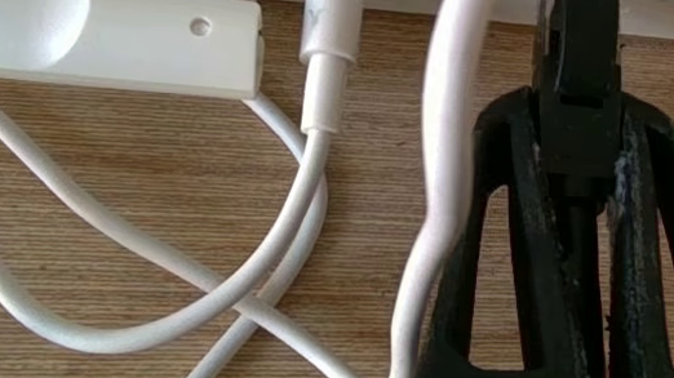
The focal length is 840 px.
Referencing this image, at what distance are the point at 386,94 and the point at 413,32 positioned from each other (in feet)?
0.051

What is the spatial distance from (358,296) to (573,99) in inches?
2.56

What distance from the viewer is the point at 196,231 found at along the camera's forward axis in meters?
0.165

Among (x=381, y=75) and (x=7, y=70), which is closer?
(x=7, y=70)

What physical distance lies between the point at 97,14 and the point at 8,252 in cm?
4.9

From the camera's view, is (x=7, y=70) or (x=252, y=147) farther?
(x=252, y=147)

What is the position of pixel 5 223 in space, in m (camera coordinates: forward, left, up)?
(0.166, 0.058, -0.006)

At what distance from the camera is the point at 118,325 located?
16.1cm

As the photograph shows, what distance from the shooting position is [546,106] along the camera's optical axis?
11.8 cm

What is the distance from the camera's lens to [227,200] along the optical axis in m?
0.167

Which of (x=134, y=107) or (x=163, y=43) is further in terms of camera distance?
(x=134, y=107)

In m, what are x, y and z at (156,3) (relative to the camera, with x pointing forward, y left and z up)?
(0.142, 0.028, 0.030)

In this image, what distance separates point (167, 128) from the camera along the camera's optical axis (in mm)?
170

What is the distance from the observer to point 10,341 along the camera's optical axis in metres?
0.162

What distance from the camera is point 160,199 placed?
0.167 meters

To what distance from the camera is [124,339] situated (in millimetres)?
147

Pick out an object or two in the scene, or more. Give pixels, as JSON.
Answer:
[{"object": "ethernet cable", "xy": [581, 66]}]
